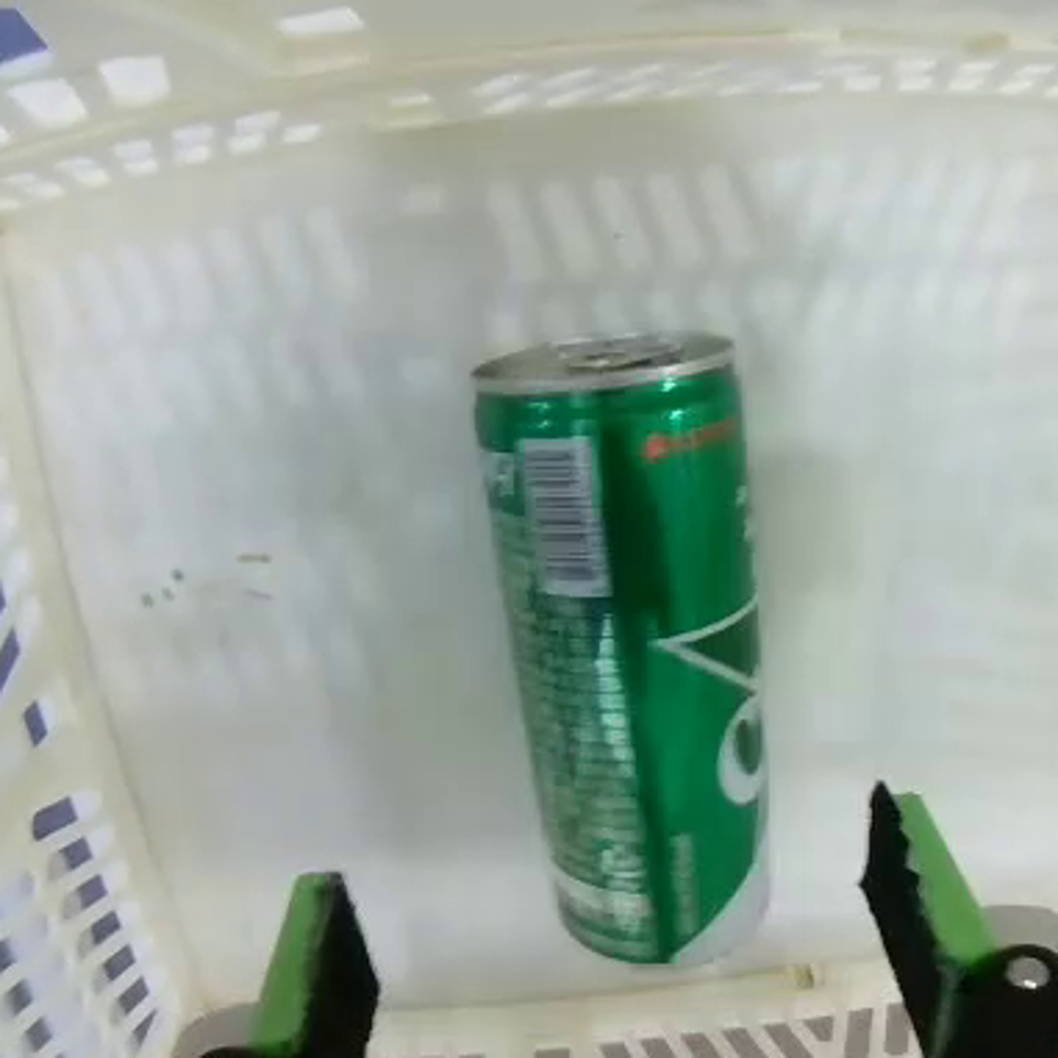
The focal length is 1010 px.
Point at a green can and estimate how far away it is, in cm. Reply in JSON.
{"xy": [612, 440], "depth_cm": 17.5}
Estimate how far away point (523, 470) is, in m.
0.183
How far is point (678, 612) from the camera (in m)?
0.186
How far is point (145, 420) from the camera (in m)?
0.220
